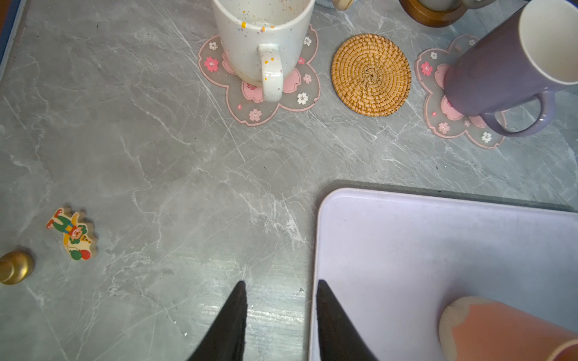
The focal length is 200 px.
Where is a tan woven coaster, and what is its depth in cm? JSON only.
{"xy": [370, 68], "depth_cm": 26.6}
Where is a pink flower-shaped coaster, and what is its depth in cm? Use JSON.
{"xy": [251, 110], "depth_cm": 24.6}
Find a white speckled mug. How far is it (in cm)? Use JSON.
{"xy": [262, 28], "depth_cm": 15.6}
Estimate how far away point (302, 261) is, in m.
0.23
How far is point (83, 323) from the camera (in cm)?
20.6
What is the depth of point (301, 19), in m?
0.16
